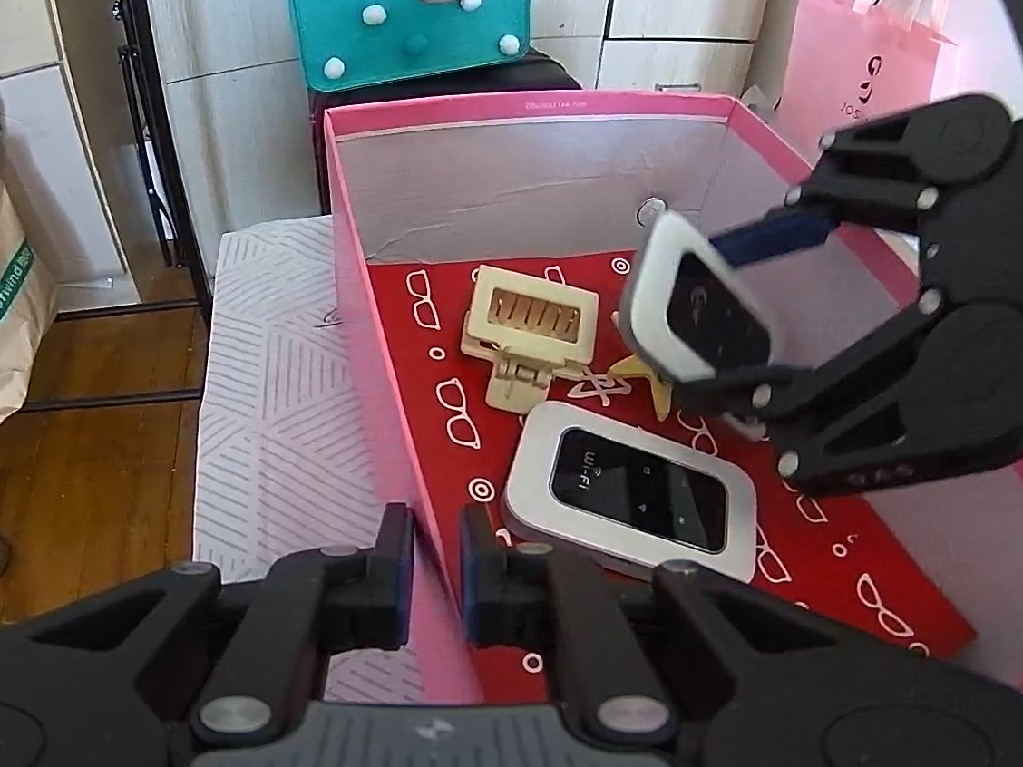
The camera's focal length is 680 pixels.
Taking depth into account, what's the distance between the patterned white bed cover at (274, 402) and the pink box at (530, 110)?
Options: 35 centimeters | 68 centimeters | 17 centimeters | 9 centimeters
17 centimeters

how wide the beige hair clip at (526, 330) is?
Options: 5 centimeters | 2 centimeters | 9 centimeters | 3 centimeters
5 centimeters

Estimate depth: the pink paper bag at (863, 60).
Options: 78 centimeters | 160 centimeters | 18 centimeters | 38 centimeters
78 centimeters

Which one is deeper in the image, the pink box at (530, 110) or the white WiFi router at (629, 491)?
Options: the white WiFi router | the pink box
the pink box

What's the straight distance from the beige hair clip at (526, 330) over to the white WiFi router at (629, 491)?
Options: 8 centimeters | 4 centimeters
8 centimeters

